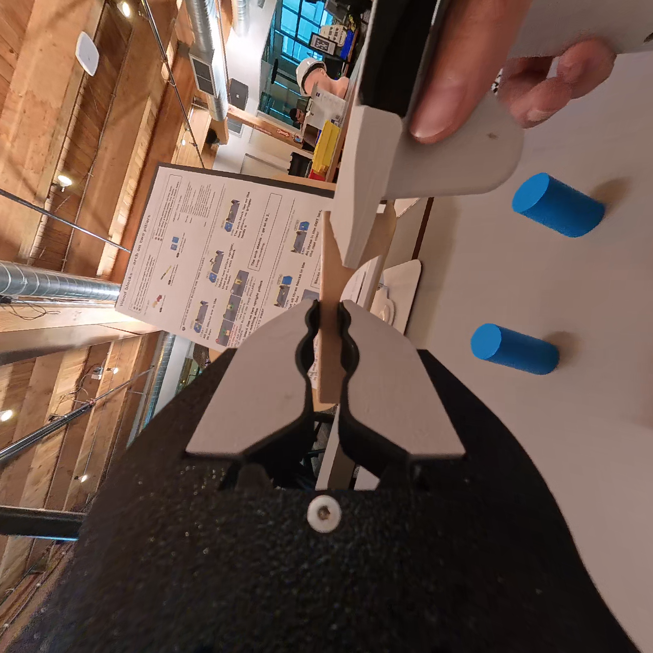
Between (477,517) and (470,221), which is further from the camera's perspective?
(470,221)

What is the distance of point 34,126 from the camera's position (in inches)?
95.20

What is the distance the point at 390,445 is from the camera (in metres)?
0.065

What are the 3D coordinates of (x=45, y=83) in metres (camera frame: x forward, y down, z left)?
(2.416, -2.146, 2.476)

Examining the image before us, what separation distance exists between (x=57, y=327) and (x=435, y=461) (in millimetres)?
4089

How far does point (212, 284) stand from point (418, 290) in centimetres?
34.3

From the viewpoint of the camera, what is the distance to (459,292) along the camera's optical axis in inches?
13.90

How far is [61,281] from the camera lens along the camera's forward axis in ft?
8.151

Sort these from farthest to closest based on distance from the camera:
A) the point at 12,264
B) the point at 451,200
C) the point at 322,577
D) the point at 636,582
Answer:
the point at 12,264 > the point at 451,200 > the point at 636,582 > the point at 322,577

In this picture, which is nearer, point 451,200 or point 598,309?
point 598,309

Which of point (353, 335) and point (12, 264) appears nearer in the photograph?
point (353, 335)

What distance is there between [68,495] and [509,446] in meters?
7.179

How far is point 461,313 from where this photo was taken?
34.1 centimetres

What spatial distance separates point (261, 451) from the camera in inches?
2.52

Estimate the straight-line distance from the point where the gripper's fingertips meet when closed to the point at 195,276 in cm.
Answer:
40.2

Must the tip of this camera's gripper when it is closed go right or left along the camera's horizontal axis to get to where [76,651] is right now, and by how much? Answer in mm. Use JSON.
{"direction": "left", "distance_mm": 32}

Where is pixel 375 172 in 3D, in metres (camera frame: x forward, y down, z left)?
(0.090, -0.050, -0.016)

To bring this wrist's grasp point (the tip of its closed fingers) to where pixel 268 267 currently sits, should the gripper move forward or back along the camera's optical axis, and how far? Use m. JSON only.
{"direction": "forward", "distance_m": 0.293}

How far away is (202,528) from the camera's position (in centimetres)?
4.7

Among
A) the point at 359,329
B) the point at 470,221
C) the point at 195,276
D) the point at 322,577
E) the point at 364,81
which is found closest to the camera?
the point at 322,577

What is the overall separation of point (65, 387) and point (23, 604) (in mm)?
3243

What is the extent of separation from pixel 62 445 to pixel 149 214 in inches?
247.80

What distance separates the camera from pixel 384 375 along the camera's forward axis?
3.28 inches

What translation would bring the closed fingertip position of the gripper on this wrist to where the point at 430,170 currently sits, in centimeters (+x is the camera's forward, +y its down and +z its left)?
(-4.9, -4.3, -3.6)

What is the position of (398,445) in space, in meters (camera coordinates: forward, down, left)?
(0.064, 0.028, -0.017)

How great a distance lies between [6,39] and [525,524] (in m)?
4.174

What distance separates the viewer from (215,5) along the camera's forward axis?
3.675 m
